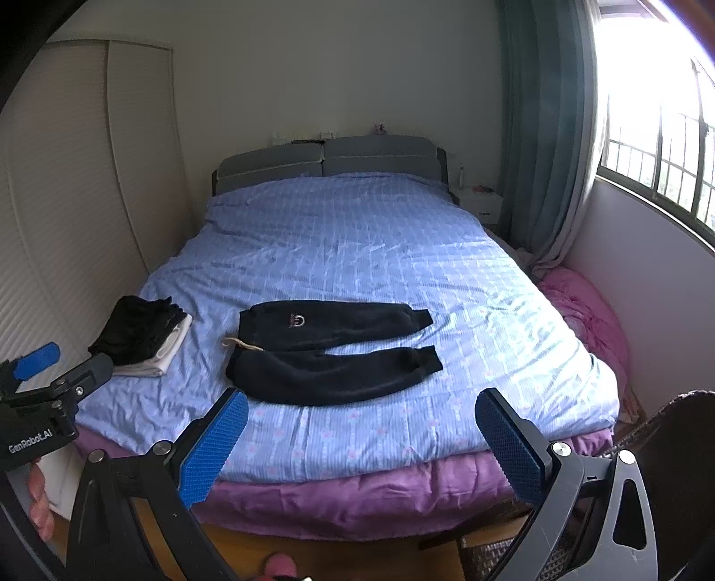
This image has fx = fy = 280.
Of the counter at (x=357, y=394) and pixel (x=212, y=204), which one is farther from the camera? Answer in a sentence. I can't see the counter here.
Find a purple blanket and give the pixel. (x=357, y=492)
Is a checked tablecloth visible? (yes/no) no
